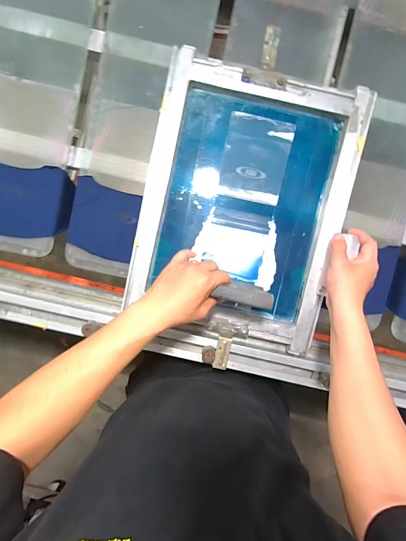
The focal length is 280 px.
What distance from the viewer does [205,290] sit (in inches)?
15.52

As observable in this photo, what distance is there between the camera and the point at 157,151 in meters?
0.519

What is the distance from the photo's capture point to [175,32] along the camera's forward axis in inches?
21.21

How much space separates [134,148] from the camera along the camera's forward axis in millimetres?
555

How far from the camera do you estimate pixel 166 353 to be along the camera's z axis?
1.832 ft

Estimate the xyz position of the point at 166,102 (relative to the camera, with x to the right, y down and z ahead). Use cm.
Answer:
(-6.7, -30.7, 51.3)

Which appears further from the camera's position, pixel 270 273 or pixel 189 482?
pixel 270 273

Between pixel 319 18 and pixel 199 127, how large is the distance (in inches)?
12.08

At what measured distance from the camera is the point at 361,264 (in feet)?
1.475

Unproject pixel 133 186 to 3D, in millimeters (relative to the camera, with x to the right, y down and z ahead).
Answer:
(-138, -166, 558)

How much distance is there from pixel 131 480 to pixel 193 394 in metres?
0.154

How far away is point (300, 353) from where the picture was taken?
55.3cm

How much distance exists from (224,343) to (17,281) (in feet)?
1.410

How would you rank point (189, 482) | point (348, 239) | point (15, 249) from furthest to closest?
point (15, 249) → point (348, 239) → point (189, 482)

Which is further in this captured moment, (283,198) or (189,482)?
(283,198)

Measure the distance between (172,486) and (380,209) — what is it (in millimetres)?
583

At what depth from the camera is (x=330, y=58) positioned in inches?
22.32

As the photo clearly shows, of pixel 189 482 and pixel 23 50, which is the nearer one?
pixel 189 482

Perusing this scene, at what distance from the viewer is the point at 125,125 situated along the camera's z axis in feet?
1.795

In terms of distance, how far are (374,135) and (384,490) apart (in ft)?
1.870

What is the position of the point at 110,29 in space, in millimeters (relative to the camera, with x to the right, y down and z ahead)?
(-175, -454, 529)

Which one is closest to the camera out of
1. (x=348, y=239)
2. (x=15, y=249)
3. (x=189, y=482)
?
(x=189, y=482)

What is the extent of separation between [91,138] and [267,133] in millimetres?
341
